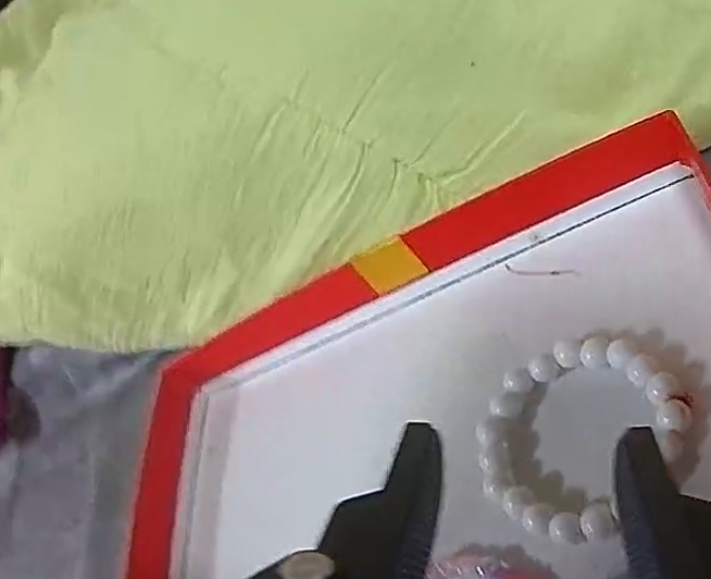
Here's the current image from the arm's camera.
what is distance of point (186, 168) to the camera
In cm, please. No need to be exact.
30 centimetres.
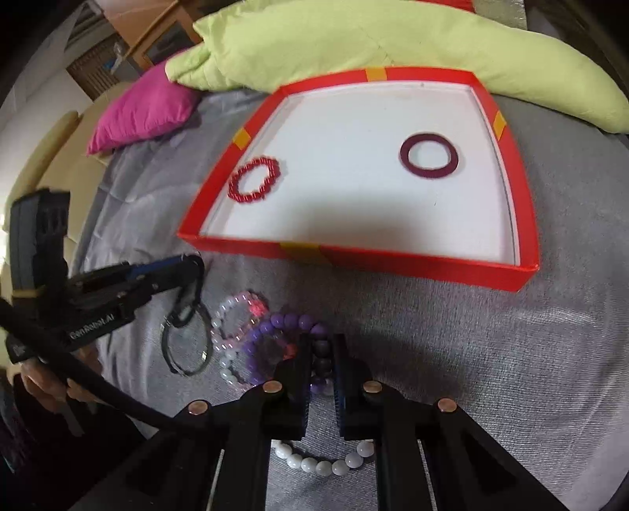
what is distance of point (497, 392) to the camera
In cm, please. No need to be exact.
9 centimetres.
